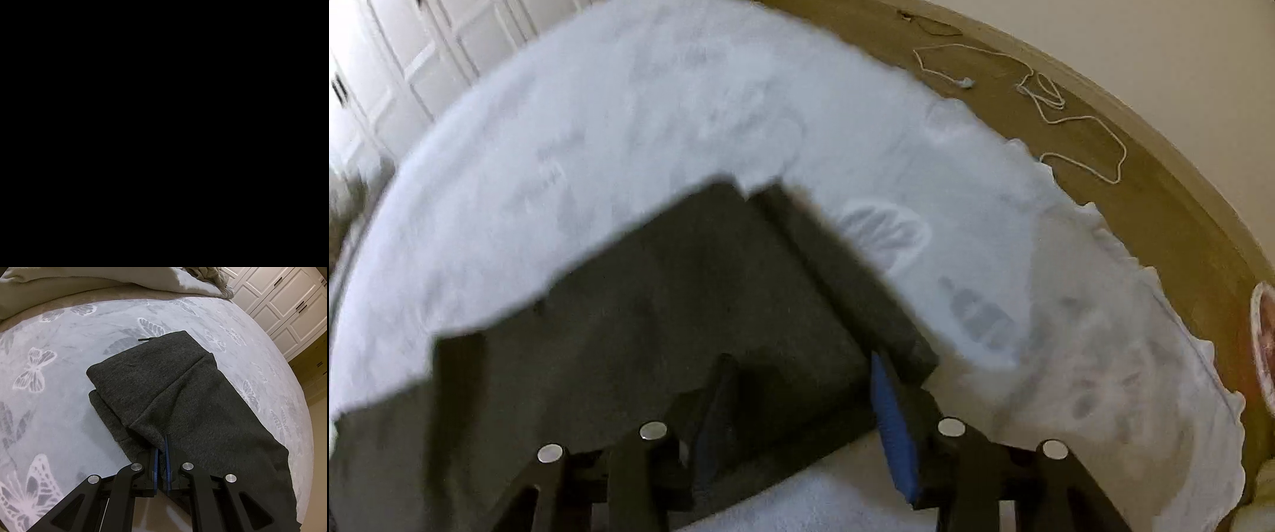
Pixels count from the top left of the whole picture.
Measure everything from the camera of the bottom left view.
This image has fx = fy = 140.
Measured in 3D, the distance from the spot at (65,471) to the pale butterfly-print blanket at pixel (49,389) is 8.2 cm.
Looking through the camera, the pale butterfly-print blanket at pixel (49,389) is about 10.5 cm away.
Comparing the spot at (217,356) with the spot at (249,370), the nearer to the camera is the spot at (217,356).
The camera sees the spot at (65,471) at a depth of 8.3 cm.
